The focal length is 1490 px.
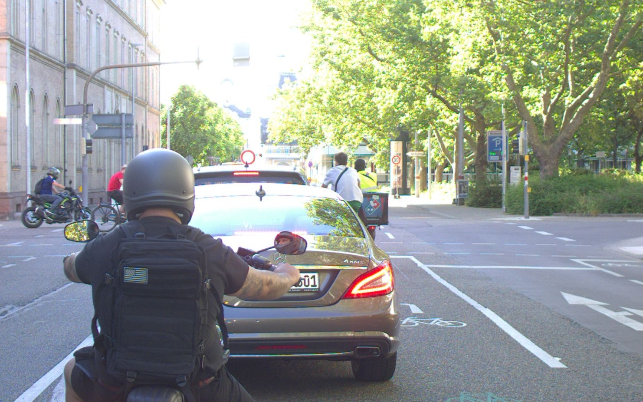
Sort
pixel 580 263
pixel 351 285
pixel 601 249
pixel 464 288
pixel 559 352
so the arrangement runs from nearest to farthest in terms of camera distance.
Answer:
pixel 351 285 < pixel 559 352 < pixel 464 288 < pixel 580 263 < pixel 601 249

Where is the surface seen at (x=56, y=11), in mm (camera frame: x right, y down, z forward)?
(-9856, -7015, 55076)

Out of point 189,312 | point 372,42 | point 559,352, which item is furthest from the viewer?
point 372,42

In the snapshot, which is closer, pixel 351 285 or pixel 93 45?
pixel 351 285

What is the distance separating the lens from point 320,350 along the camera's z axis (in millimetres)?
9660

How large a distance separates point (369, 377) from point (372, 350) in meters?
1.07

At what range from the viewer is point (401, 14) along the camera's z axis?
2965 inches

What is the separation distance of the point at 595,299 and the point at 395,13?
57.5m

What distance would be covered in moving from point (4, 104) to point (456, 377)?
3868cm

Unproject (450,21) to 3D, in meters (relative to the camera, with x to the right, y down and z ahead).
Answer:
(5.19, -7.18, 59.95)

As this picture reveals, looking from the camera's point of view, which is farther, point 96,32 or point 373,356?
point 96,32

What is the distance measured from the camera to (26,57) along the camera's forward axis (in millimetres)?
49202

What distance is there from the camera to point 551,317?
634 inches

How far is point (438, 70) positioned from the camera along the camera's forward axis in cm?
7251

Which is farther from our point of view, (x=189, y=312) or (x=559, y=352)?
(x=559, y=352)

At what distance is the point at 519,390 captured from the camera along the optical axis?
34.7 ft

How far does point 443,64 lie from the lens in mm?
69542

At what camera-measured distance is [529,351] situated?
1297cm

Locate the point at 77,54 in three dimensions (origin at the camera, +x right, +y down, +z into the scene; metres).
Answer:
(-9.91, -5.88, 60.15)

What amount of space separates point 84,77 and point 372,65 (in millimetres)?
20806

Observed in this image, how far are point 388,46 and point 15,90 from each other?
31.3 metres

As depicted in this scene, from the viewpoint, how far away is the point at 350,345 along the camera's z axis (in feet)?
31.6

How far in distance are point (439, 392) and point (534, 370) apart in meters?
1.49
